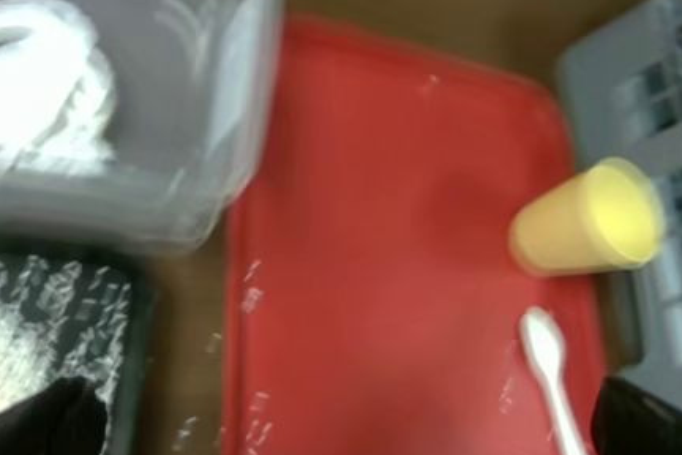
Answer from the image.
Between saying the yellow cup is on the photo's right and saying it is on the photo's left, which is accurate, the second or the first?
the first
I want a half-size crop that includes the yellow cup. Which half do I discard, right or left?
left
